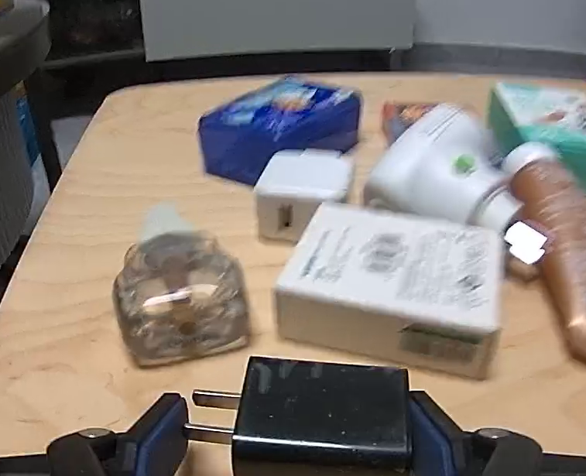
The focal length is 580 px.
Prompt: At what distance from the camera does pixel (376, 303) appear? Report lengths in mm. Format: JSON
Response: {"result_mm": 195}

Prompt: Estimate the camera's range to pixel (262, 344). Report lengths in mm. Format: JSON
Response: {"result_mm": 219}

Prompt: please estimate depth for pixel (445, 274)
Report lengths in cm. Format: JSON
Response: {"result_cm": 20.5}

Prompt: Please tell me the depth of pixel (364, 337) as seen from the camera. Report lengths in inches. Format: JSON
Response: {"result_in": 8.0}

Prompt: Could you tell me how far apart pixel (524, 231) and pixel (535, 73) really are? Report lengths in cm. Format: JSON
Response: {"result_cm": 173.6}

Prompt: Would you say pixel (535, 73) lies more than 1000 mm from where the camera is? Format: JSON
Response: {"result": true}

